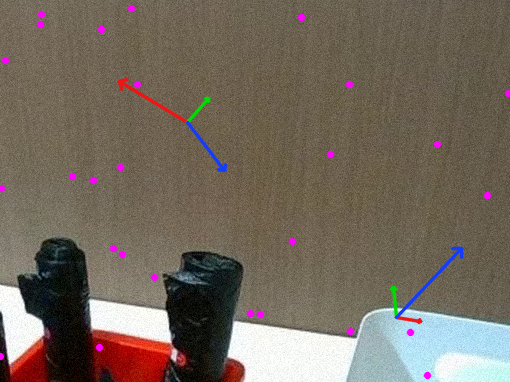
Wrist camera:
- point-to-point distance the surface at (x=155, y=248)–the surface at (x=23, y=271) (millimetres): 187
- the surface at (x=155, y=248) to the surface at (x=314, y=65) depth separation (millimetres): 89
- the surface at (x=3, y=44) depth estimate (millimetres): 605
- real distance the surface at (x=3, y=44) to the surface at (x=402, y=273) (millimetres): 490
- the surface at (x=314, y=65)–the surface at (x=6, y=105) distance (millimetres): 344
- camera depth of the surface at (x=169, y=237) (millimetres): 636
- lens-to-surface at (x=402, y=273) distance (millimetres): 599
